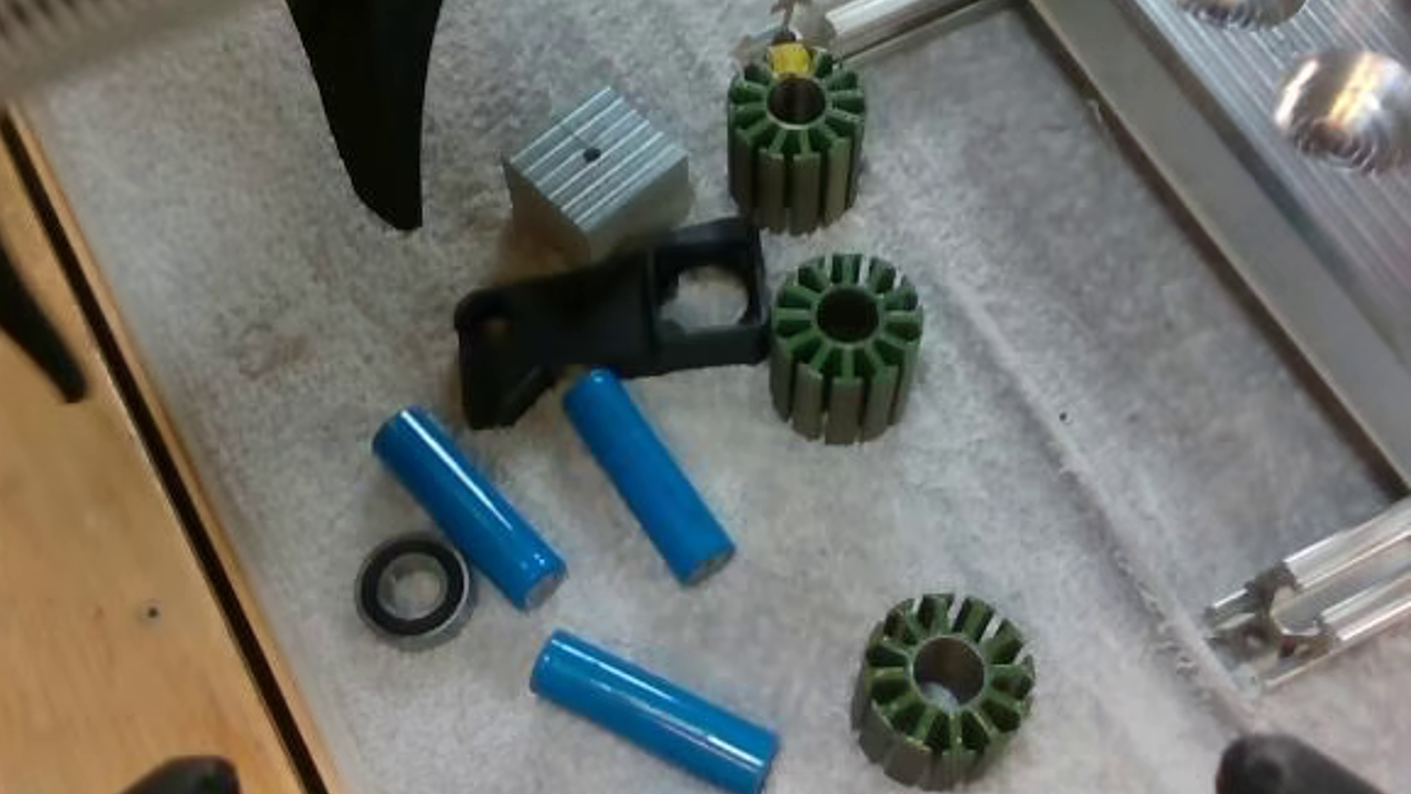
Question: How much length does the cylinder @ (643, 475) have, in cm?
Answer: 6.6 cm

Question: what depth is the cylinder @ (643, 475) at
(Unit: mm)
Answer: 395 mm

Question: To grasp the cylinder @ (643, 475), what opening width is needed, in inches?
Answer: 0.7 in

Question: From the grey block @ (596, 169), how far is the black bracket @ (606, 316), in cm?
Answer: 4.3 cm

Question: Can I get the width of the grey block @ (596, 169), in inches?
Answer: 1.9 in

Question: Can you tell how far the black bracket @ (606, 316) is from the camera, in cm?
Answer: 41.5 cm

